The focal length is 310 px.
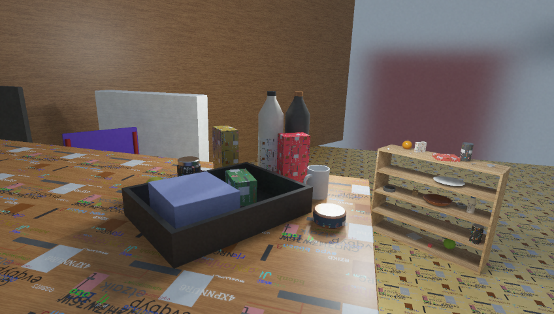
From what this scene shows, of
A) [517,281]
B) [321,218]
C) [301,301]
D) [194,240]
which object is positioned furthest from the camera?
[517,281]

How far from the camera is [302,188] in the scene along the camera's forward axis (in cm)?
82.1

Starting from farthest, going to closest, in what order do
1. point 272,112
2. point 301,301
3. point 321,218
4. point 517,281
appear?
point 517,281
point 272,112
point 321,218
point 301,301

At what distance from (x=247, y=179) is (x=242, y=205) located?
0.074 metres

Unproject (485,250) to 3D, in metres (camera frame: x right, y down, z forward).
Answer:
(1.325, 0.593, 1.953)

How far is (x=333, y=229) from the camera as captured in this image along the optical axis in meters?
0.762

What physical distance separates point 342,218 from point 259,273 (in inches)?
10.69

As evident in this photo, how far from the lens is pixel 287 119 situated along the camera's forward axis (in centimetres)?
107.8

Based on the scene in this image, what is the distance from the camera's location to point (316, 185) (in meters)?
0.931

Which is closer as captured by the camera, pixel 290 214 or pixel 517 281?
pixel 290 214

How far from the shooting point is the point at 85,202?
87.3cm

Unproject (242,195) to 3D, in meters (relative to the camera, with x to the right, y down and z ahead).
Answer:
(-0.098, 0.109, 0.862)

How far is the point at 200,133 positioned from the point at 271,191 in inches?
52.97

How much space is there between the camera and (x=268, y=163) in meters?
1.064

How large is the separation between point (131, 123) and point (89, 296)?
1.956 m

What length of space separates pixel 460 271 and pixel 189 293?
209.0cm

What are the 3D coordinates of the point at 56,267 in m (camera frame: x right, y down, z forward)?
(-0.423, 0.211, 0.588)

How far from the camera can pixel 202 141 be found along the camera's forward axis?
7.218 feet

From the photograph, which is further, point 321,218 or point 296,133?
point 296,133

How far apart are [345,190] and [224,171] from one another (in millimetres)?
405

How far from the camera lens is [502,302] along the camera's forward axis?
175.6cm

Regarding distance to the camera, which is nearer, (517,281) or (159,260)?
(159,260)

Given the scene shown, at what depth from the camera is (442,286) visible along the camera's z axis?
6.163 ft
